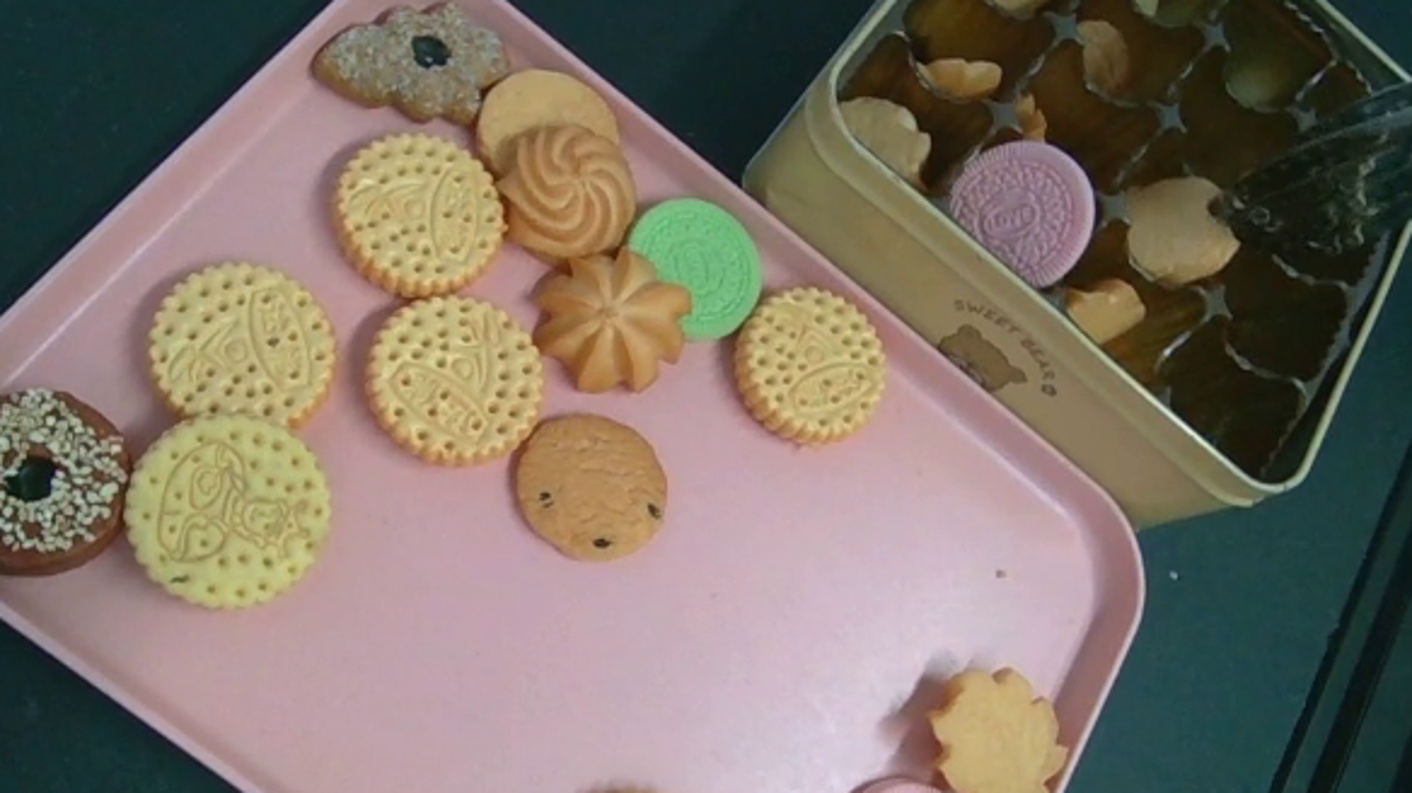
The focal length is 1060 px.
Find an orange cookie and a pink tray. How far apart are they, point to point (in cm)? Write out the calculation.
Orange cookie: pixel (417, 197), depth: about 29.2 cm
Pink tray: pixel (475, 678), depth: about 27.7 cm
Gap across the image: about 13.2 cm
Depth gap = 29.2 - 27.7 = 1.5 cm
Straight-line distance = sqrt(gap across the image^2 + depth gap^2) = sqrt(13.2^2 + 1.5^2) = 13.3 cm
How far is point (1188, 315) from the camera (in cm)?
32.6
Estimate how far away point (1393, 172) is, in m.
0.28
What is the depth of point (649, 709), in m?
0.29
